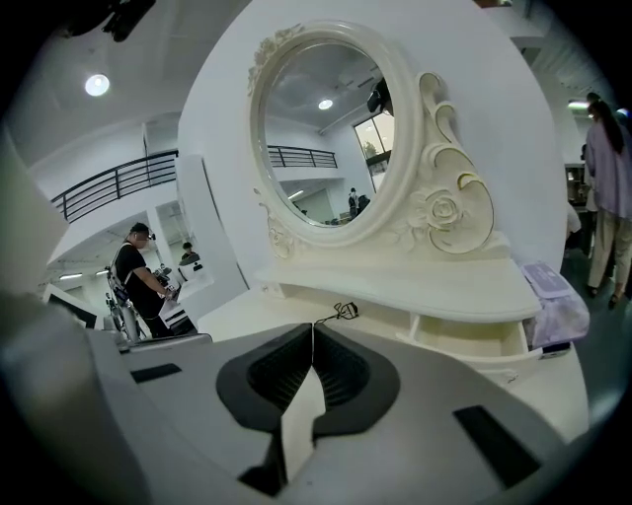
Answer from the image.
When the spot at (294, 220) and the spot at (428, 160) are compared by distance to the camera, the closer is the spot at (428, 160).
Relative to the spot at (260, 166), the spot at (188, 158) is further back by 46.7 cm.
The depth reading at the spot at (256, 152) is 46.8 cm.
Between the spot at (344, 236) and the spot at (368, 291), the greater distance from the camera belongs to the spot at (344, 236).
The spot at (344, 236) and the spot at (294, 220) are 19.4 cm apart.
